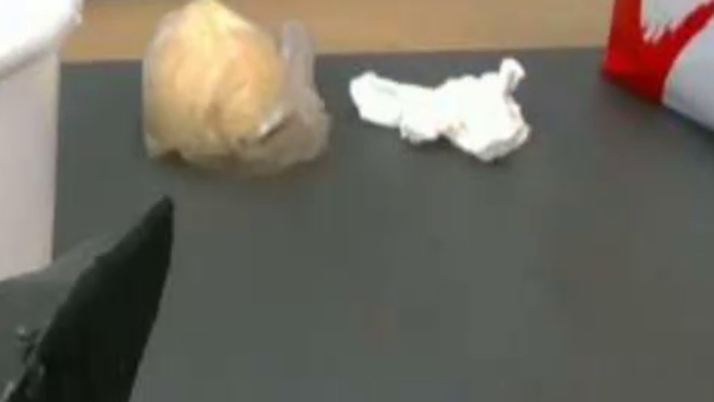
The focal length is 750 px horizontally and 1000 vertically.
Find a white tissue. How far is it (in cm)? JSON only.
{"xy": [472, 111], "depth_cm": 42.6}
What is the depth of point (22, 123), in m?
0.227
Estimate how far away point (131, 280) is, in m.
0.111
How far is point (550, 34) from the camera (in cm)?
63.3
